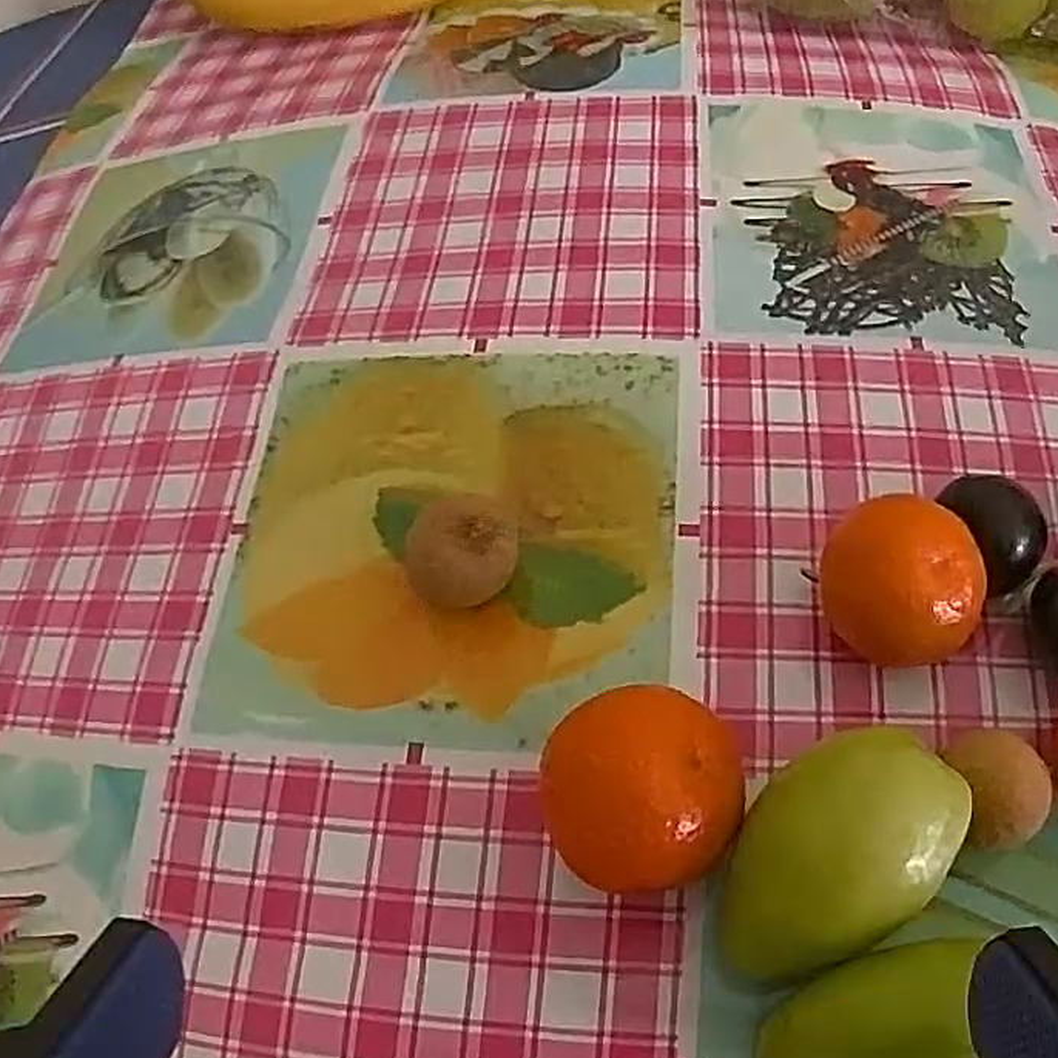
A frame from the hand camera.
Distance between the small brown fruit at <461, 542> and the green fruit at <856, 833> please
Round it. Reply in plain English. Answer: Roughly 10 centimetres in a straight line.
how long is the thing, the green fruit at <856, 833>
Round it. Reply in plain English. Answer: About 5 centimetres, I think.
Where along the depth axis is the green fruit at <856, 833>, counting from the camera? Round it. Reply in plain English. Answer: The camera is 16 centimetres from the green fruit at <856, 833>.
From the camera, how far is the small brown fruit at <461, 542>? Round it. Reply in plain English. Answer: That's 20 centimetres.
